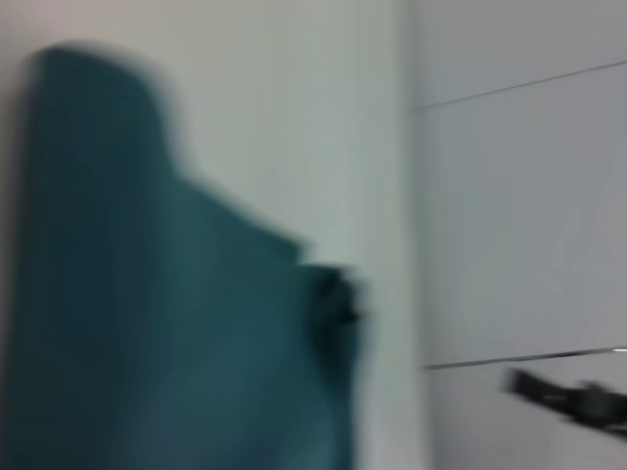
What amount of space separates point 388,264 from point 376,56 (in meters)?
0.31

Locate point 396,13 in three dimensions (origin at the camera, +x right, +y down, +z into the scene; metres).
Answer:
(0.128, -0.346, 1.052)

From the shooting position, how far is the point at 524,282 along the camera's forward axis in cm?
88.1

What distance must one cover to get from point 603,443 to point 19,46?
2.619ft

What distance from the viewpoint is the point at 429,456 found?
2.825ft

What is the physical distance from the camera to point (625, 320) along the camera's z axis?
32.71 inches

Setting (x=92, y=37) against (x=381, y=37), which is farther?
(x=381, y=37)

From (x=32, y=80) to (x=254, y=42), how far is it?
254mm

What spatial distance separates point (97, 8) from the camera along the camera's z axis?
0.879 ft

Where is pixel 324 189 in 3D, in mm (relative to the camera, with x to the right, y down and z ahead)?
(10, -41, 591)

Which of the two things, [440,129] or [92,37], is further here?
[440,129]

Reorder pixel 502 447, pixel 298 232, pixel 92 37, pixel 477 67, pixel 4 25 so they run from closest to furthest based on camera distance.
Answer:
pixel 4 25, pixel 92 37, pixel 298 232, pixel 502 447, pixel 477 67

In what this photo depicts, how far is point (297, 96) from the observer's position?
0.55 meters

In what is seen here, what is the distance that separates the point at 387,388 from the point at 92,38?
1.831 feet

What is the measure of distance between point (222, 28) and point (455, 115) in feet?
2.08

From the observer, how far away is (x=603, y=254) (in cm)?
85.9

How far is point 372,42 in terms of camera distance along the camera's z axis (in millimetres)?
933

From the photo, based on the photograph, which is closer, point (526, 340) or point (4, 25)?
point (4, 25)

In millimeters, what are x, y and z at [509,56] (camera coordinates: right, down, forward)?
(280, -256, 972)

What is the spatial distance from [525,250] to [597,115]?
20.6 centimetres

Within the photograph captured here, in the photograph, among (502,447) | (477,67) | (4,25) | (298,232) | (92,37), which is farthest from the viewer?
(477,67)

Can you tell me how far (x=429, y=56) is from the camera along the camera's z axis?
3.324 ft

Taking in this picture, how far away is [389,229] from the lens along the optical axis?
2.876 feet
